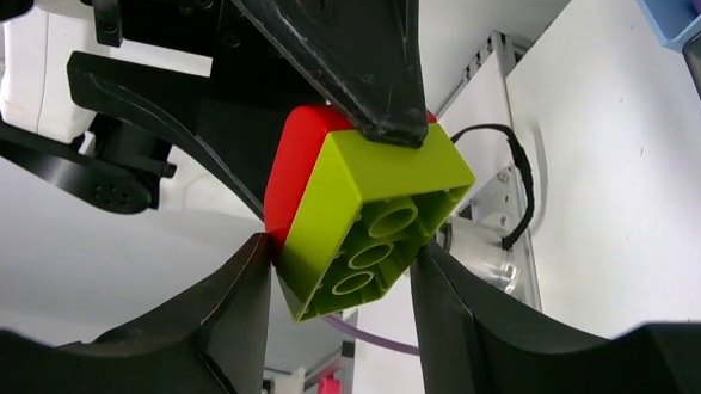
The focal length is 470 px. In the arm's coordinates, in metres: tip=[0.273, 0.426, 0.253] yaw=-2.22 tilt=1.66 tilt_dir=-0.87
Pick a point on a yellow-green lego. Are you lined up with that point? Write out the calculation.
Yellow-green lego: pixel (376, 199)
Spot straight below the gripper: (343, 243)
Offset right in the image ≈ 0.043 m
Offset up in the image ≈ -0.032 m, after correcting for the viewing angle (in raw pixels, the point is above the landing spot)
Image right, in the arm's axes = (cos(yaw), sin(yaw)) = (cos(-2.22), sin(-2.22)) = (-0.605, -0.797)
Image up, in the arm's axes = (-sin(yaw), cos(yaw)) = (0.797, -0.605)
Move = offset right × image right + offset up × image up = 0.043 × (-0.605, -0.797) + (-0.032) × (0.797, -0.605) = (-0.052, -0.015) m
Goal = tip + move = (0.273, 0.426) + (-0.052, -0.015) = (0.221, 0.411) m
Length of the move = √((-0.052)² + (-0.015)²) = 0.054 m
Lined up (within 0.02 m)? 0.054 ≥ 0.02, so no
